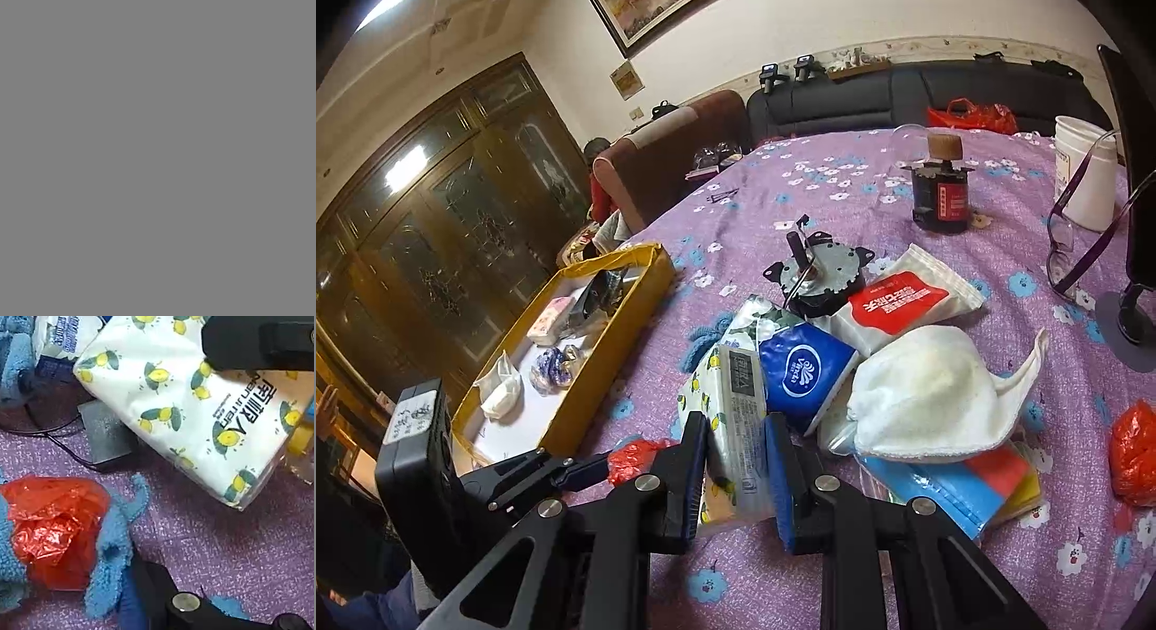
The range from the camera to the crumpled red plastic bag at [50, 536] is 9.1 cm.
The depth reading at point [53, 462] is 16.5 cm.
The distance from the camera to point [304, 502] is 19.0 cm.
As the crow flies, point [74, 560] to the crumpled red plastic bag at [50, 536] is 0.9 cm.
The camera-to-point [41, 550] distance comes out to 9.0 cm.
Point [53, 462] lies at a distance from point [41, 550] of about 8.1 cm.
